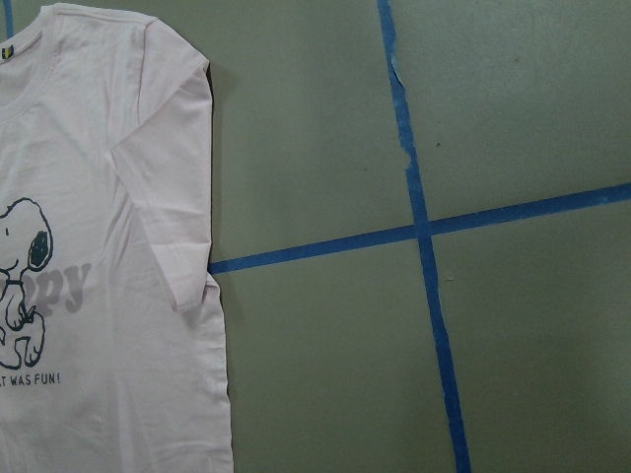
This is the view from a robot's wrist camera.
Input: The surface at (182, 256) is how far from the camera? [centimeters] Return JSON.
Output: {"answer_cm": 37.4}
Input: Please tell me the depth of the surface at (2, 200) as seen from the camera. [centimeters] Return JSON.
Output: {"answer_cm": 47.7}
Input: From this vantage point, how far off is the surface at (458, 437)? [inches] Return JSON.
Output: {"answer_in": 12.0}
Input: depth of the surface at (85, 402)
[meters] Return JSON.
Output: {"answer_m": 0.419}
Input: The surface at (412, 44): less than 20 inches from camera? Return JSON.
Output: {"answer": true}
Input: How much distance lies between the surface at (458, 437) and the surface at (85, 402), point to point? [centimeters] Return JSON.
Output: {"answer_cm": 33.0}
